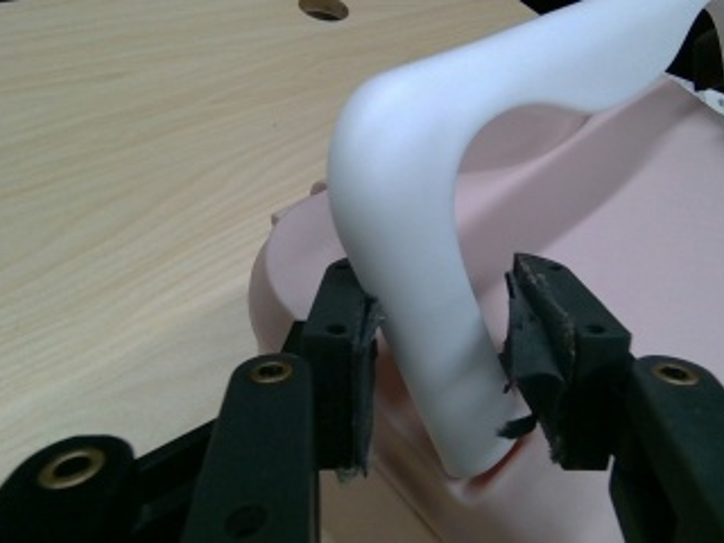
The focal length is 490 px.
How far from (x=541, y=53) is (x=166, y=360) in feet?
0.749

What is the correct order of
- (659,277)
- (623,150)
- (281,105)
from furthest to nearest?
(281,105)
(623,150)
(659,277)

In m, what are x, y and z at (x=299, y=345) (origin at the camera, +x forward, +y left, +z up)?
(0.076, 0.009, -0.011)

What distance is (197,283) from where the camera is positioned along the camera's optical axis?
0.283m

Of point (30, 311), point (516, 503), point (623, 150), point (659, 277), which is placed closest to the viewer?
point (516, 503)

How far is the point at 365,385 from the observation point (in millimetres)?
79

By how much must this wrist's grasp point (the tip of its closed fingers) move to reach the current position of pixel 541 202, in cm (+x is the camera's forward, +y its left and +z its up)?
(6.0, -4.6, 3.2)

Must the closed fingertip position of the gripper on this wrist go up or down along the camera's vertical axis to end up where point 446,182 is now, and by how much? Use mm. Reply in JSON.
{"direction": "up", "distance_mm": 23}

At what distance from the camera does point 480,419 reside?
9.1 cm

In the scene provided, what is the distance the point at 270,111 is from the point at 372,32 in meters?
0.164

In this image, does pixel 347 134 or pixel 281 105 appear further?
pixel 281 105

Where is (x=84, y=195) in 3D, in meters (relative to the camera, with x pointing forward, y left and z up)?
(0.306, 0.164, 0.045)

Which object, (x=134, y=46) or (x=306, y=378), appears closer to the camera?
(x=306, y=378)

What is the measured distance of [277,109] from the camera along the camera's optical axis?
0.382 m

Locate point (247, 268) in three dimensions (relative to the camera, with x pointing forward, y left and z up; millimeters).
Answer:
(295, 66, 2)

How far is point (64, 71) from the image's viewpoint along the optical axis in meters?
0.367

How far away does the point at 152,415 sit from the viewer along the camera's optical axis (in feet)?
0.784

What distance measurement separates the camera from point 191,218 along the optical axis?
12.17 inches

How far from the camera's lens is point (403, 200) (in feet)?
0.258

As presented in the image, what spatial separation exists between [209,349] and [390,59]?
1.050 feet

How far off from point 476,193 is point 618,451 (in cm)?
11.2

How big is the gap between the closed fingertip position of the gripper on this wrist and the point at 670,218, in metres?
0.120

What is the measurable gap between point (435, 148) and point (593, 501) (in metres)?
0.074

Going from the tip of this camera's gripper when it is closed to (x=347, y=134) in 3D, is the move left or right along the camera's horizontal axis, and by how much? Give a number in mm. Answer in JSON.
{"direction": "left", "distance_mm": 21}

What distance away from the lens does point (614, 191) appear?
17.9 cm

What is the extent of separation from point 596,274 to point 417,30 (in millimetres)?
413

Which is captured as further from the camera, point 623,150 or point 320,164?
point 320,164
